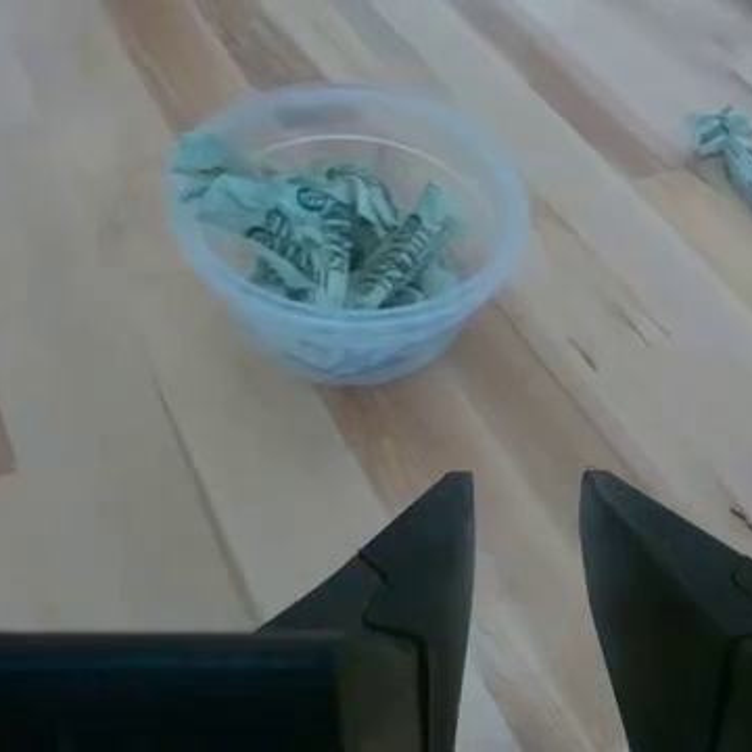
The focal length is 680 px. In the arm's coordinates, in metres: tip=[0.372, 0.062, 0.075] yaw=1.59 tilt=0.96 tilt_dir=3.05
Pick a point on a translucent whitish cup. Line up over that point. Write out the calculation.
Translucent whitish cup: pixel (301, 126)
Where the gripper would land: (448, 638)
Error right in the image ≈ -0.059 m
Error up in the image ≈ 0.153 m
Image right, in the arm's axes = (cos(yaw), sin(yaw)) = (cos(1.59), sin(1.59)) = (-0.019, 1.000)
Image up, in the arm's axes = (-sin(yaw), cos(yaw)) = (-1.000, -0.019)
Move = error right × image right + error up × image up = -0.059 × (-0.019, 1.000) + 0.153 × (-1.000, -0.019) = (-0.152, -0.062) m
Goal = tip + move = (0.372, 0.062) + (-0.152, -0.062) = (0.220, 0.000) m
Length of the move = √((-0.152)² + (-0.062)²) = 0.164 m
Lined up before the move (within 0.02 m)? 0.164 ≥ 0.02, so no
